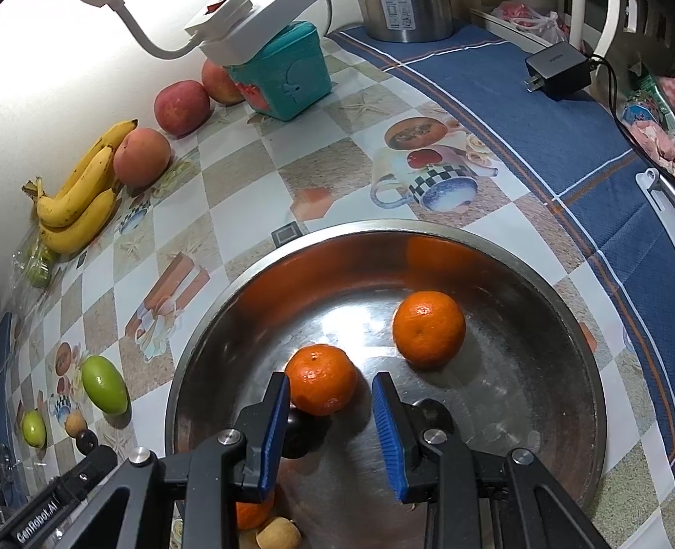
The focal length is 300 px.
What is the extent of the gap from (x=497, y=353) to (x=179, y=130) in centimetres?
39.3

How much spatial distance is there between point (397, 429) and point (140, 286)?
0.833ft

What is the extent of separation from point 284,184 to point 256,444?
198mm

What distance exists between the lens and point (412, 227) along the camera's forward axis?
149mm

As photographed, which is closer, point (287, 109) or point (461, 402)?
point (461, 402)

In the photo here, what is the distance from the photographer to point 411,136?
0.719ft

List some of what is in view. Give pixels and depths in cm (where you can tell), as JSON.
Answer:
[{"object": "steel canister", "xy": [407, 3]}, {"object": "tan fruit", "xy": [278, 536], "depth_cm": 11.0}, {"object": "steel bowl", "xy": [568, 339], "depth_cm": 10.9}, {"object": "white power strip", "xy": [251, 19]}, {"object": "black charger", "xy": [559, 73]}, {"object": "teal box", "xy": [288, 79], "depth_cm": 22.9}]

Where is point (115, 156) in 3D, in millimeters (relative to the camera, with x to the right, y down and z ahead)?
(-255, -146, 259)

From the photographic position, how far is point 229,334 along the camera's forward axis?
0.538 feet

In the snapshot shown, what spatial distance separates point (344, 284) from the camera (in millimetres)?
173

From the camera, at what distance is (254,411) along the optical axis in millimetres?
88

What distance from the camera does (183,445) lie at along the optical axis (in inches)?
5.38

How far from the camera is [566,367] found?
0.109 m

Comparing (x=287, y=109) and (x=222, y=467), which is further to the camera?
(x=287, y=109)

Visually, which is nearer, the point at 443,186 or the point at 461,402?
the point at 461,402

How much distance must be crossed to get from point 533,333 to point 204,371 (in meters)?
0.184

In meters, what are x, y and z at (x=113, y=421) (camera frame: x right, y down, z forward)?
(-0.200, 0.125, 0.186)

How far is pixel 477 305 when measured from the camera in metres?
0.150
